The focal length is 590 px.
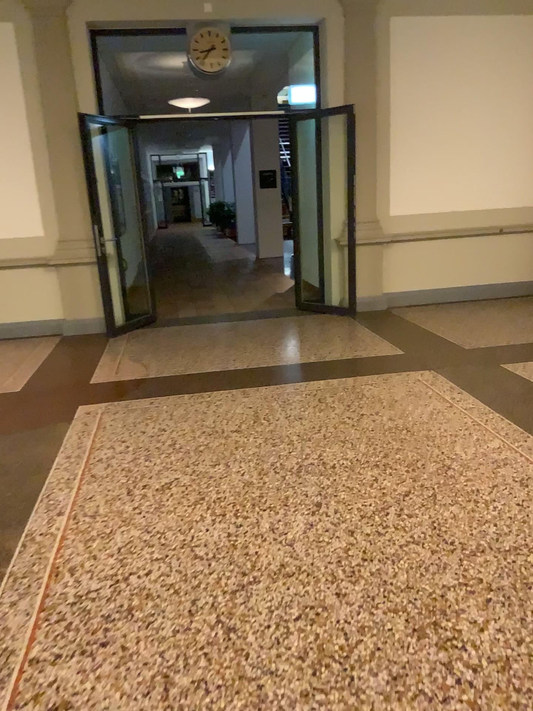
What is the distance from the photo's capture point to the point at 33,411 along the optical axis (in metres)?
4.18

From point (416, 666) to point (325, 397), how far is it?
2456 millimetres

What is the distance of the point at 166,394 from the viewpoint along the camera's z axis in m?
4.40

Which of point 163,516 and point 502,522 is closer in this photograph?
point 502,522

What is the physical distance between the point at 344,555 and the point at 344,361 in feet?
8.79

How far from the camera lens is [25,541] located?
260cm

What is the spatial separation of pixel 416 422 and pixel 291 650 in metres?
2.01

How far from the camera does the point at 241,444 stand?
11.5 ft

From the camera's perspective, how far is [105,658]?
192 centimetres

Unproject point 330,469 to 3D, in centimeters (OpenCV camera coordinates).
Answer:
(34, 64, 312)

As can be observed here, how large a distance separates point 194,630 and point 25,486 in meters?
1.50

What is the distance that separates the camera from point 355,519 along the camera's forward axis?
2633 millimetres

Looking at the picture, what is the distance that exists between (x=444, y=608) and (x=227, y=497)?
117 cm

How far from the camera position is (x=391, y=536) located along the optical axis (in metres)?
2.49

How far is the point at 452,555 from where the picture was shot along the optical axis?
2.35 metres

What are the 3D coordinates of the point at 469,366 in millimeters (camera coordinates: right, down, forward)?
(1588, 147, 4602)

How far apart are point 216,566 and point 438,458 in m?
1.41

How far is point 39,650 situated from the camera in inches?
77.8

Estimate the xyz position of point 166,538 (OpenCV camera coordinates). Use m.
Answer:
(-0.43, 0.83, 2.56)
